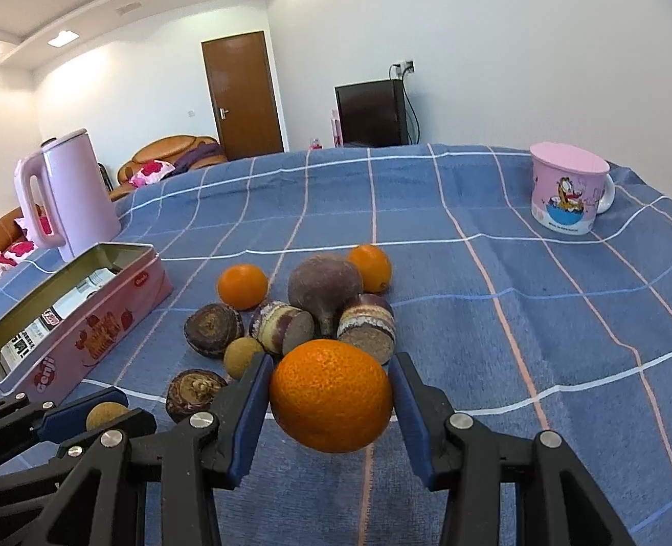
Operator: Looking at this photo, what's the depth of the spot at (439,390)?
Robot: Somewhere near 9.2 cm.
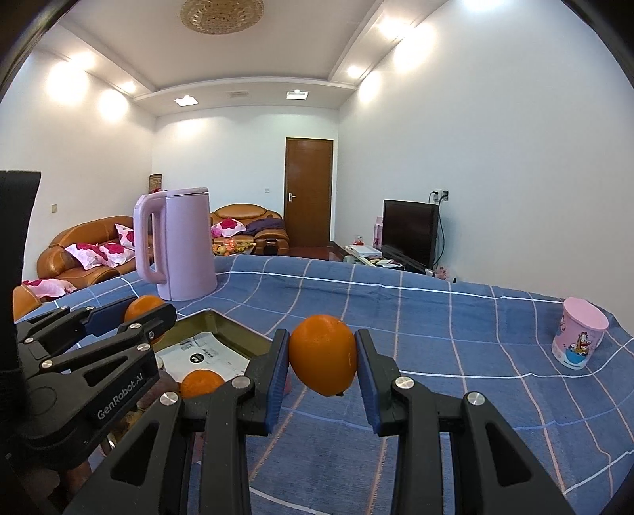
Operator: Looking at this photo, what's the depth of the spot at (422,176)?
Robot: Somewhere near 175.7 cm.
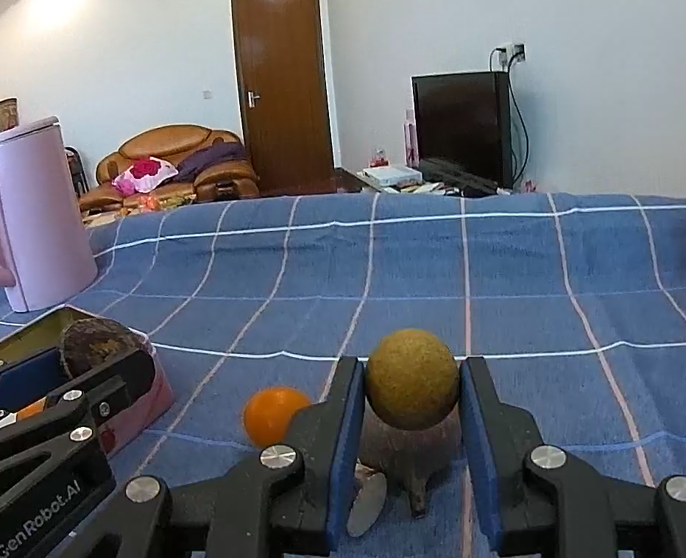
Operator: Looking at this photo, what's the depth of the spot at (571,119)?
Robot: Somewhere near 130.4 cm.
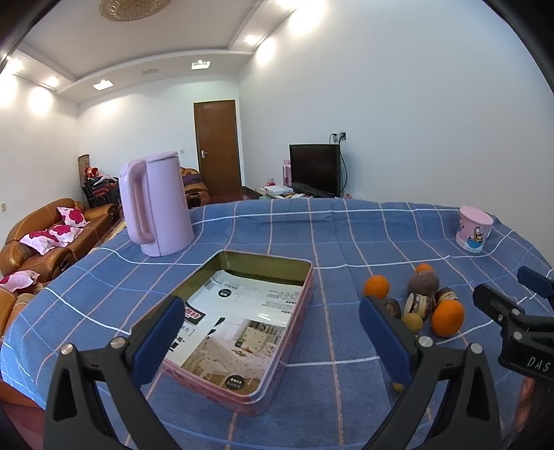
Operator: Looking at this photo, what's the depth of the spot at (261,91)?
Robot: Somewhere near 274.9 cm.
